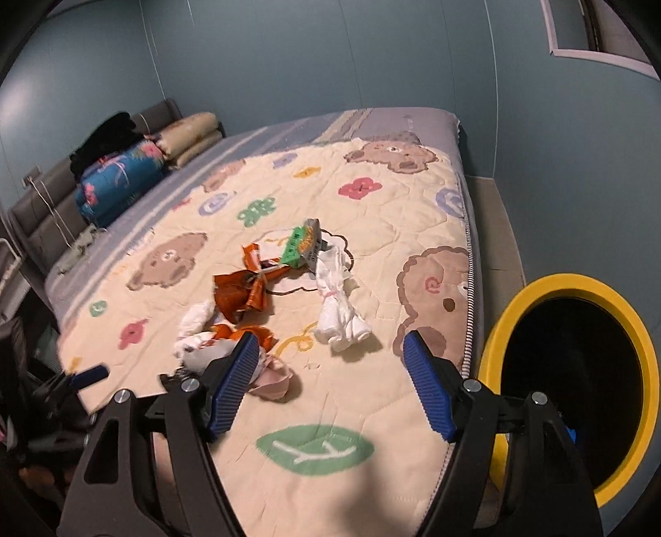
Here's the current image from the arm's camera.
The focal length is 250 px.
Give me the range from the camera to the point at [252, 437]. A rough figure will do. Say it as you would aloud.

twenty centimetres

When you look at this photo, can you tell me which of the two, the point at [410, 264] or the point at [171, 247], is positioned farther away from the camera that took it?

the point at [171, 247]

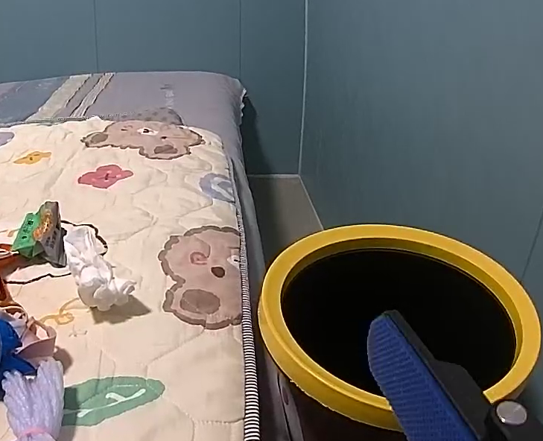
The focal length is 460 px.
Give me the range from the camera to the point at [227, 140]. A rough figure will do. Say it as you would aloud.

one hundred five centimetres

When you look at this photo, can you tell me which of the two, the point at [453, 290] or the point at [299, 159], is positioned farther away from the camera that took it?

the point at [299, 159]

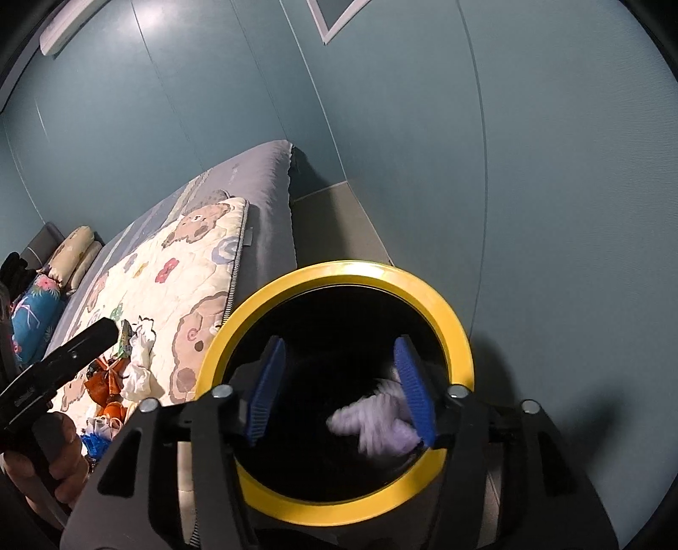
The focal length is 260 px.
Give me the range from the camera to the point at [204, 353]. A rough figure will do. Say it as you would aloud.

thirty-one centimetres

When you look at this photo, can you tell me which of the two, the point at [297, 490] or the point at [383, 213], is positioned farther away from the camera that took it?

the point at [383, 213]

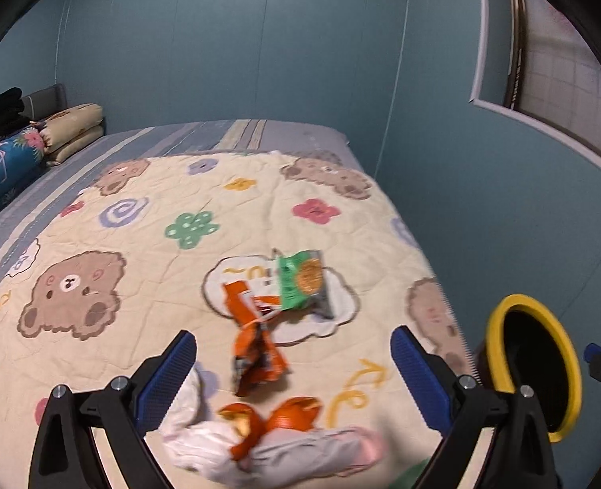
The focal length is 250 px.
Give me the range from the camera to the point at [204, 68]. A rough figure will do. Say it as you would aloud.

one hundred eighteen centimetres

When you look at this photo, can you tell me which of the two, the point at [463, 132] or the point at [373, 198], is positioned farther away from the camera that took it?

the point at [463, 132]

